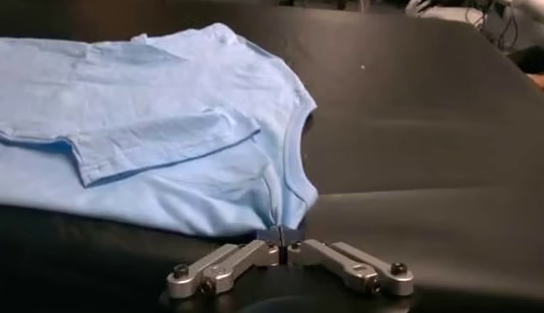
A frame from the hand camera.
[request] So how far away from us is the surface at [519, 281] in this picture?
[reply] 9.9 inches
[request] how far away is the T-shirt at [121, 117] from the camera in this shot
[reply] 14.0 inches
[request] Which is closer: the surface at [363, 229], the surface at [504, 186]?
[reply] The surface at [363, 229]
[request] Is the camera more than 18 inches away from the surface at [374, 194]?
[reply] No
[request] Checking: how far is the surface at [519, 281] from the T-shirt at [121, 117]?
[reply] 15.3 inches
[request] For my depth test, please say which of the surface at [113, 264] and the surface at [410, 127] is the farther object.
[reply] The surface at [410, 127]
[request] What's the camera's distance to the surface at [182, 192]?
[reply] 10.8 inches
